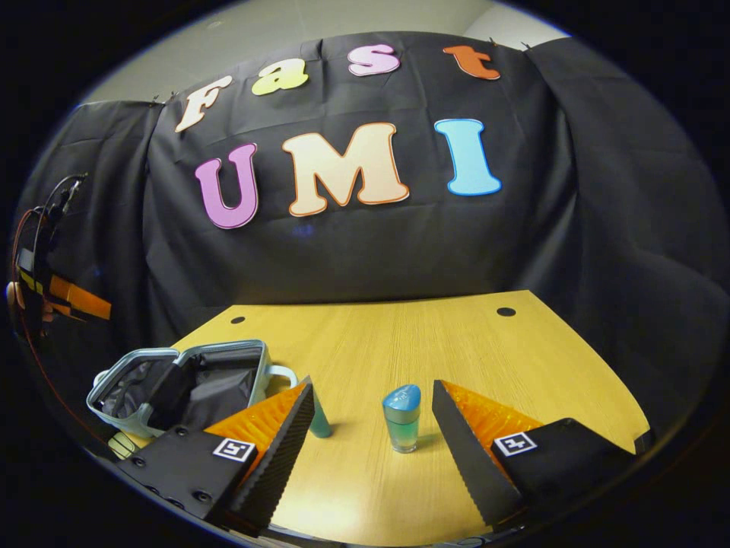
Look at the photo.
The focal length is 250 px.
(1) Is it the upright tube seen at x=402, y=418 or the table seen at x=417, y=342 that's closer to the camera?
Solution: upright tube
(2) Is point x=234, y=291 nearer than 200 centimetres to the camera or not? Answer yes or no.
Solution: Yes
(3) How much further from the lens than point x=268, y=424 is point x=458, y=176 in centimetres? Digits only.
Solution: 59.3
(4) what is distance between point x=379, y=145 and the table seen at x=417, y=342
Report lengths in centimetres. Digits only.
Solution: 66.7
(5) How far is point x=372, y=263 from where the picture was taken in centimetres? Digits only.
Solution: 78.3
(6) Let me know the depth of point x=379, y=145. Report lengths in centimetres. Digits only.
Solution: 68.4
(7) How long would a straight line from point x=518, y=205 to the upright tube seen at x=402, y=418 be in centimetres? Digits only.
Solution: 79.6
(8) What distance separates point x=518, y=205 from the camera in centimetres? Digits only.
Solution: 68.0
